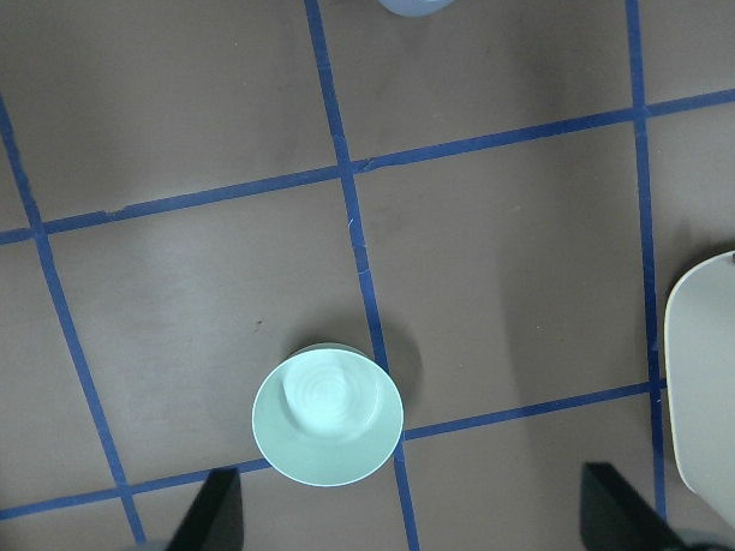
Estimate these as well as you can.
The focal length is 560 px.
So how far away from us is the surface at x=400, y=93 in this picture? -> 0.423 metres
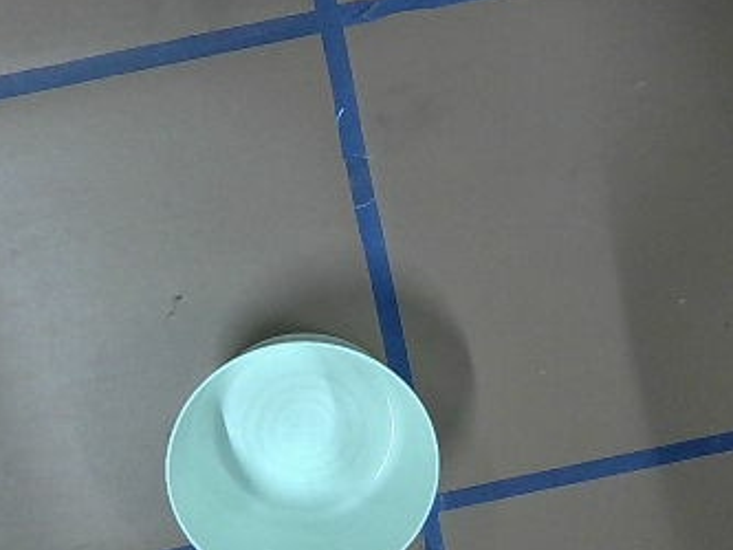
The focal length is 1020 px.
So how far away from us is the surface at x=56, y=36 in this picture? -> 0.434 metres
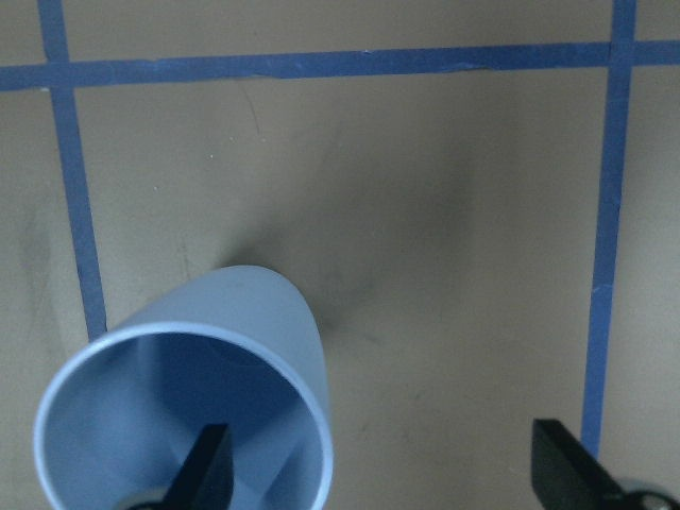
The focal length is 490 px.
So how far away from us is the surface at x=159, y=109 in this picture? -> 0.207 metres
